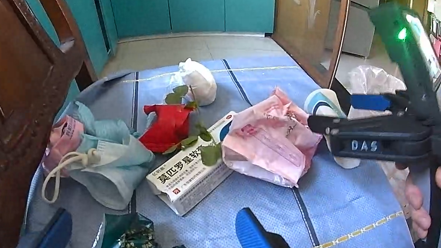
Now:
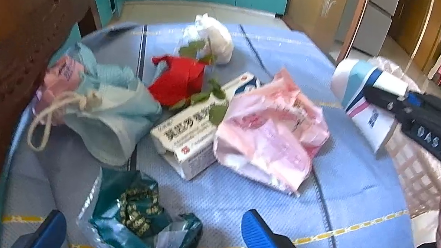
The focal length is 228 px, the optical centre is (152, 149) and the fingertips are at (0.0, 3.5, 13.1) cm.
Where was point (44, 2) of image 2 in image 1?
[42, 67]
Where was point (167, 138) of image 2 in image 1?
[160, 182]
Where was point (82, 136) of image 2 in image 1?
[87, 186]
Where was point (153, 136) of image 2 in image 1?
[148, 181]
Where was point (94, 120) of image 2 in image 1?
[95, 173]
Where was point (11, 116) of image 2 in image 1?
[26, 174]
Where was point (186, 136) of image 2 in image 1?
[176, 178]
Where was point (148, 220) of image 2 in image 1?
out of view
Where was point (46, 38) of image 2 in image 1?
[48, 100]
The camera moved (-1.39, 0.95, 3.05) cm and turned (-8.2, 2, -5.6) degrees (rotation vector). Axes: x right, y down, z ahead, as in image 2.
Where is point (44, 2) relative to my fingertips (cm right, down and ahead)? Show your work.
In image 1: (42, 67)
Lens distortion: too large to triangulate
Depth by eye ≈ 17.8 cm
Right of the camera ≈ -11.1 cm
Down from the camera ≈ -15.0 cm
From the fingertips = (right, down, depth) - fingertips = (-11.1, -15.0, 17.8) - (0.0, 3.5, 13.1) = (-11.1, -18.5, 4.7) cm
Is that point where the fingertips would close? no
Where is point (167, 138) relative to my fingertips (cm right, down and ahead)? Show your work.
In image 1: (160, 182)
Lens distortion: small
Without the rotation = (160, 182) rotated by (8.2, -2, 5.6) degrees = (150, 149)
Shift in x = 150 - 167 = -17 px
Pixels from centre = 150 - 152 = -2 px
Depth = (focal length · move right - pixels from centre · move ahead) / shift = (228 · (-1.39) - (-2) · 3.05) / (-17) = (-316.92 - (-6.1)) / (-17) = -310.82 / (-17) = 18.3 cm
Right of the camera = (x - centre x) · depth / focal length = (167 - 152) · 18.3 / 228 = 1.2 cm
Down from the camera = (y - centre y) · depth / focal length = (138 - 149) · 18.3 / 228 = -0.9 cm
From the fingertips = (right, down, depth) - fingertips = (1.2, -0.9, 18.3) - (0.0, 3.5, 13.1) = (1.2, -4.4, 5.2) cm
Is that point where the fingertips would close? no
